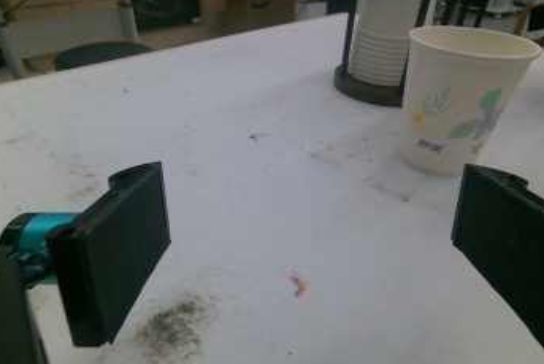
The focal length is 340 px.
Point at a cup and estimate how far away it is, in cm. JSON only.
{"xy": [468, 62], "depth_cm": 18.0}
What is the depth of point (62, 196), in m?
0.20
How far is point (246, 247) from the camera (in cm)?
17.1
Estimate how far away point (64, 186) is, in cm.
20.6
